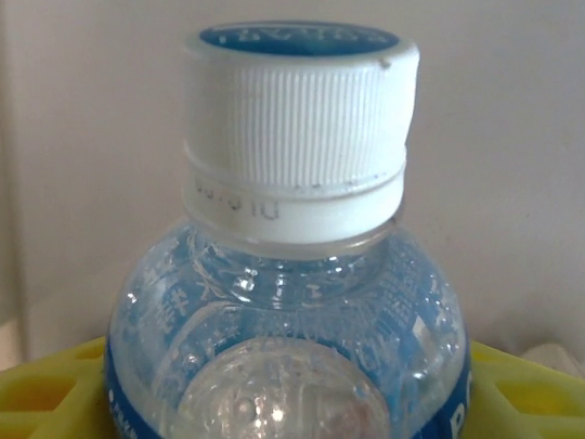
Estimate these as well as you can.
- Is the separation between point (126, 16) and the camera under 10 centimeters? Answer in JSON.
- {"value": false}
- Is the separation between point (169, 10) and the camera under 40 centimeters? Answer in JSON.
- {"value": true}
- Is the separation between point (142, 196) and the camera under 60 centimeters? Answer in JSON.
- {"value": true}
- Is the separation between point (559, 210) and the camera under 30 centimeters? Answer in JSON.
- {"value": true}
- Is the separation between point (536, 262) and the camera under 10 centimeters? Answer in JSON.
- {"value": false}
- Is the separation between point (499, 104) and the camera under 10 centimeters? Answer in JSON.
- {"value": false}
